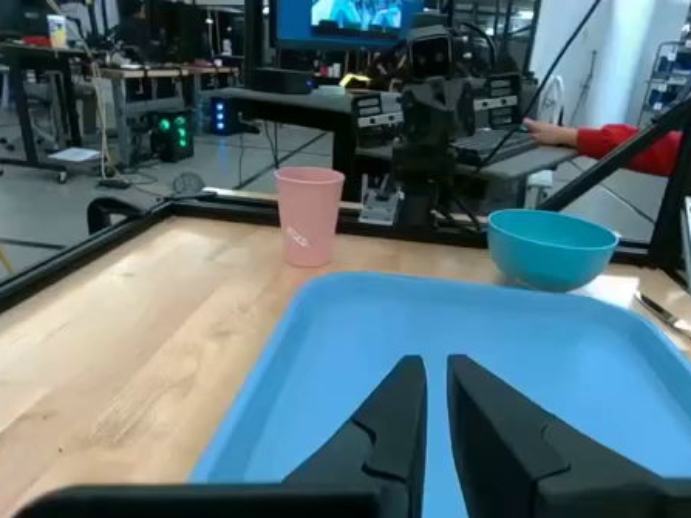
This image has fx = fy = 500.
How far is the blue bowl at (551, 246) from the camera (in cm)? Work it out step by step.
True size ≈ 13.3 cm
Edge pixels: (488, 238), (608, 262)
Size in the image = √((608 - 488)² + (262 - 238)²) = 122 px
Depth = focal length · true size / size in the image = 500 · 13.3 / 122 = 54.5 cm
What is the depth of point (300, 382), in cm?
39.3
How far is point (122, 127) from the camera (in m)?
4.51
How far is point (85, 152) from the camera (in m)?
4.30
